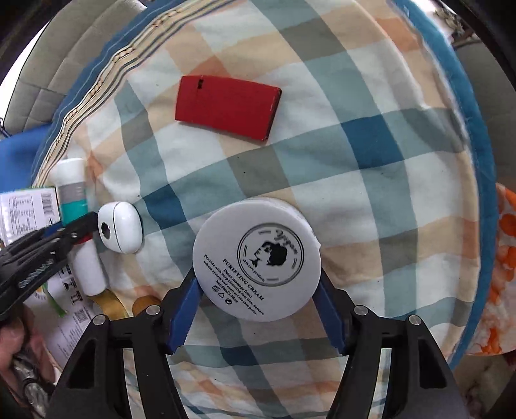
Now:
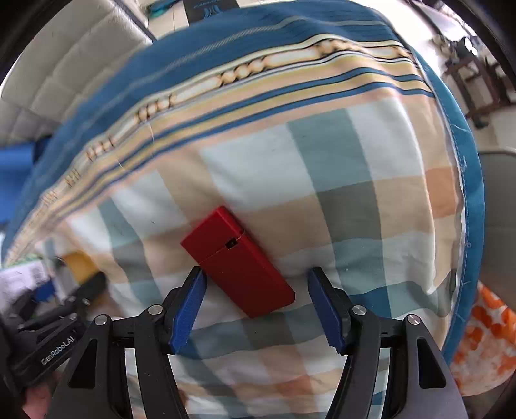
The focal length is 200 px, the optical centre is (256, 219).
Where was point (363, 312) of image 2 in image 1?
on the gripper
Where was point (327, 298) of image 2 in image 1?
on the gripper
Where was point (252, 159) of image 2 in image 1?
out of view
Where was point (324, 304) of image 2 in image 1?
on the gripper
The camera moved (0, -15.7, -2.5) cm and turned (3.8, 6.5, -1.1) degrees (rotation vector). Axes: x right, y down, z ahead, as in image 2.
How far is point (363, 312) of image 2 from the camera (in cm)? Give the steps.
In image 1: it moves with the camera, so can't triangulate
Depth by eye: about 6.1 cm
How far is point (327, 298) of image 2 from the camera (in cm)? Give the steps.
In image 1: it moves with the camera, so can't triangulate
Depth by eye: about 7.7 cm
